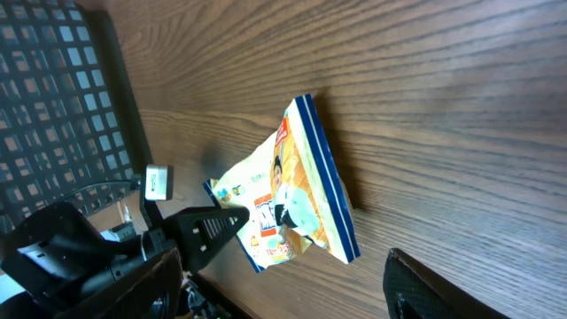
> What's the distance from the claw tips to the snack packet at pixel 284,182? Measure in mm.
About 133 mm from the snack packet at pixel 284,182.
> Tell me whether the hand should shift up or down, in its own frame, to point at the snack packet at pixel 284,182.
In gripper coordinates, the vertical direction toward the snack packet at pixel 284,182 is down.
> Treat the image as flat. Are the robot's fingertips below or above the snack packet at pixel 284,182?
The robot's fingertips appear below the snack packet at pixel 284,182 in the image.
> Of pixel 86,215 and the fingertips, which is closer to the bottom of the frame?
The fingertips are closer to the bottom edge than pixel 86,215.
